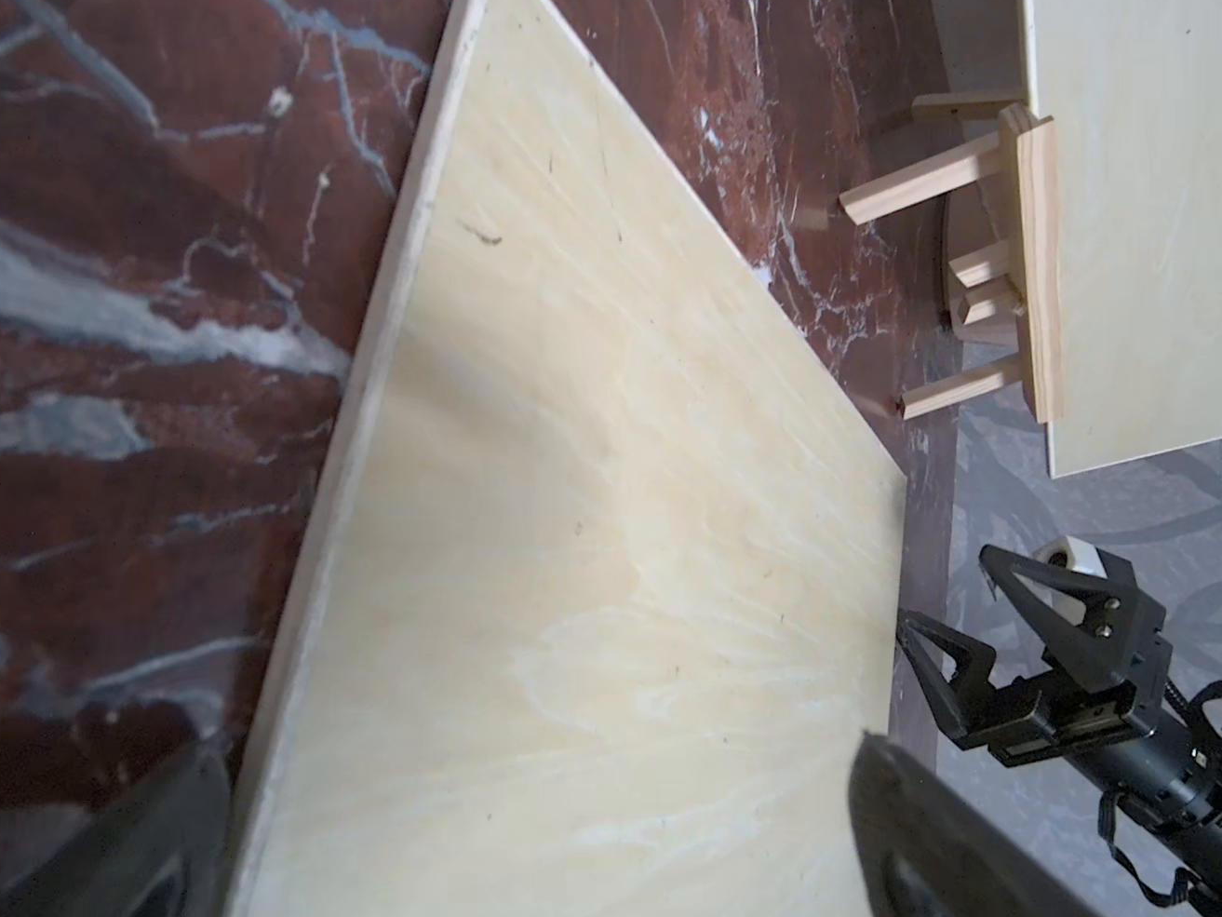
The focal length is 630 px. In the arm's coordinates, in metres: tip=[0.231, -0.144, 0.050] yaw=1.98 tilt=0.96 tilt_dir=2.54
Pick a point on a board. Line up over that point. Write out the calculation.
Board: pixel (577, 684)
Spot straight below the gripper: (390, 702)
Offset right in the picture ≈ 0.057 m
Offset up in the picture ≈ -0.015 m, ignoring height (the point only appears above the landing spot because of the viewpoint)
Picture right, in the arm's axes = (cos(yaw), sin(yaw)) = (cos(1.98), sin(1.98)) = (-0.398, 0.917)
Picture up, in the arm's axes = (-sin(yaw), cos(yaw)) = (-0.917, -0.398)
Move = offset right · picture right + offset up · picture up = 0.057 · (-0.398, 0.917) + (-0.015) · (-0.917, -0.398) = (-0.009, 0.058) m
New position = tip + move = (0.231, -0.144) + (-0.009, 0.058) = (0.222, -0.086) m
Distance to move = √((-0.009)² + 0.058²) = 0.059 m
Already lined up (within 0.02 m)? 0.059 ≥ 0.02, so no
